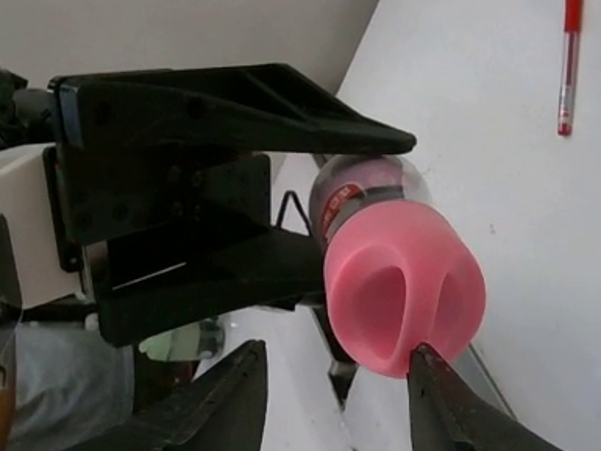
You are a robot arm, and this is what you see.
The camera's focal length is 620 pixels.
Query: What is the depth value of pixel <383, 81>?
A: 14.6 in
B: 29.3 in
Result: B
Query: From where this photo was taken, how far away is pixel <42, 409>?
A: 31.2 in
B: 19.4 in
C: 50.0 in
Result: C
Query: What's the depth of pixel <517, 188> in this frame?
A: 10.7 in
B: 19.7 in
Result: B
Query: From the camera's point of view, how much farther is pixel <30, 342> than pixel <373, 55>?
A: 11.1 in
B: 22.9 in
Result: B
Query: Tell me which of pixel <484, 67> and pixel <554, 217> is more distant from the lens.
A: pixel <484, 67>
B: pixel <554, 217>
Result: A
